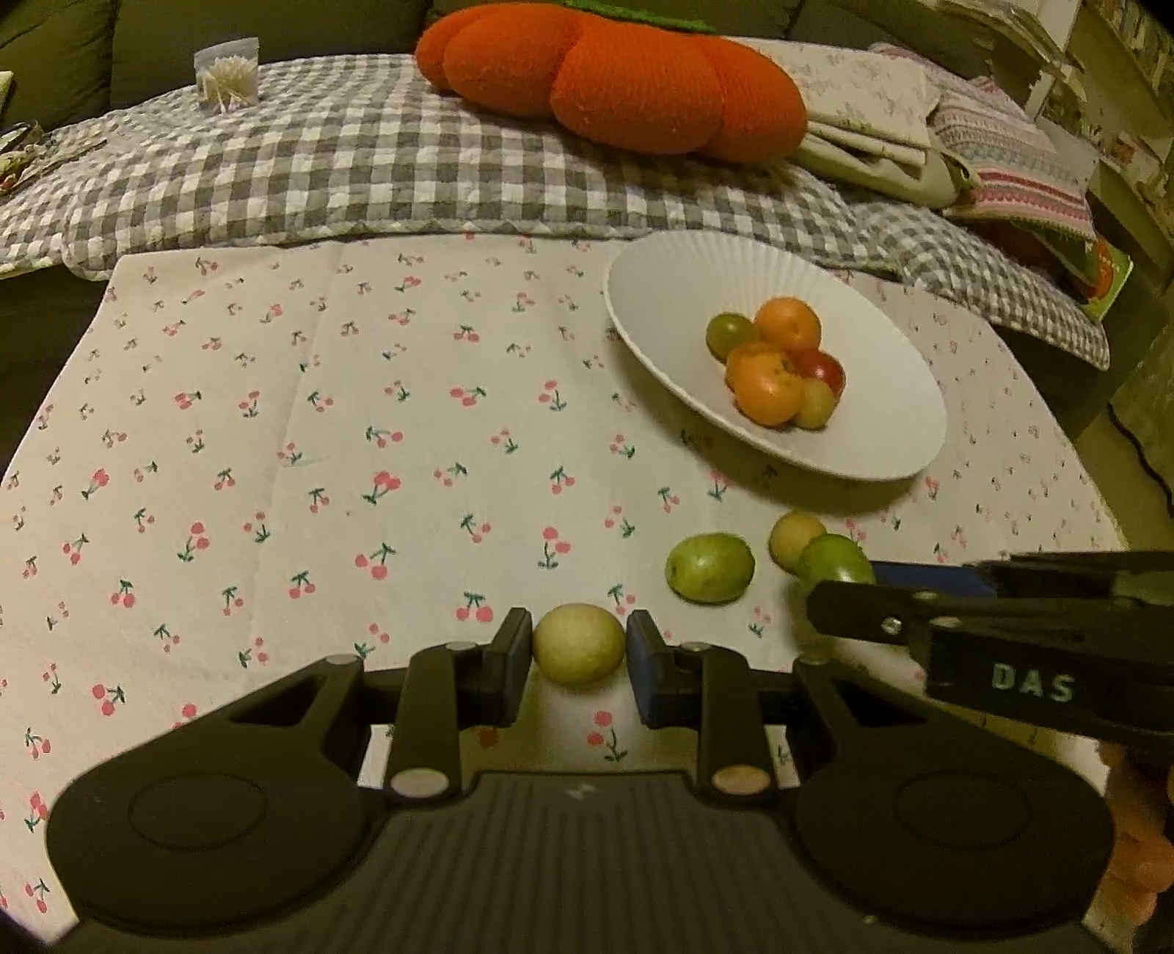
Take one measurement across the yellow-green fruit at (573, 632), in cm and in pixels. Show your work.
Real size: about 2.3 cm
Edges: (562, 605), (594, 681)
Apparent size = sqrt((594 - 562)^2 + (681 - 605)^2) = 82 px
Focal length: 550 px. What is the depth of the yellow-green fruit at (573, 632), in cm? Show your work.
Depth = focal length * real size / apparent size = 550 * 2.3 / 82 = 15.4 cm
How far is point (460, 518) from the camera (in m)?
0.222
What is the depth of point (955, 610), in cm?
12.0
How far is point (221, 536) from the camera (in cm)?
19.2
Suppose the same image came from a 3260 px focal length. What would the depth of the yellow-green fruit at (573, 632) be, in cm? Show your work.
Depth = focal length * real size / apparent size = 3260 * 2.3 / 82 = 91.4 cm
